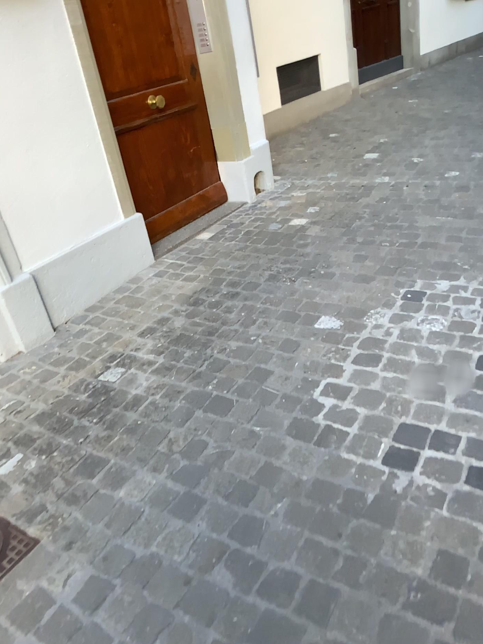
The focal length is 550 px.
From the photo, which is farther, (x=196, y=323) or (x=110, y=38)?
(x=110, y=38)

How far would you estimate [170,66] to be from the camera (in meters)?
3.44

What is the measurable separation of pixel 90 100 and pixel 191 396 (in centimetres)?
164

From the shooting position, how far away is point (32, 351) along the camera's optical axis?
260 cm

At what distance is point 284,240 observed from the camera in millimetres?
3246

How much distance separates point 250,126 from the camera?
12.8 ft

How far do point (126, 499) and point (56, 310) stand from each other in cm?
134

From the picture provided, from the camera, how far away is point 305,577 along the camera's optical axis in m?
1.36

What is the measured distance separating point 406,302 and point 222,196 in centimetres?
201

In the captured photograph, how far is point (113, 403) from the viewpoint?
2132mm

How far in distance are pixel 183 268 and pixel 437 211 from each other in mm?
1536

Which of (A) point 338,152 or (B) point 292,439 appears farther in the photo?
(A) point 338,152

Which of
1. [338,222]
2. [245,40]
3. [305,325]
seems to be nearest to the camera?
[305,325]

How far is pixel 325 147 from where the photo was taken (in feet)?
16.3

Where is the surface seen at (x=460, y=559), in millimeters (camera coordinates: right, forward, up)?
(529, 1336, -572)

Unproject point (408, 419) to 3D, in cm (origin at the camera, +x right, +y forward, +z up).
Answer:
(54, 178, -31)

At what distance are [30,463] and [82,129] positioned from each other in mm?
1667

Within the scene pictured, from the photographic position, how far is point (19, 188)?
247 cm

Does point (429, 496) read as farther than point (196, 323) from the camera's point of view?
No

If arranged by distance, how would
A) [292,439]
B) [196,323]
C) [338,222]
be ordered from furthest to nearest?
[338,222] > [196,323] > [292,439]

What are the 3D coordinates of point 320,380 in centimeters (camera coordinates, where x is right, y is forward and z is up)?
(29, 204, -22)

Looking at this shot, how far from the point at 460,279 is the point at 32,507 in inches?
77.8

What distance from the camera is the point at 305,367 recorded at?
2121 mm
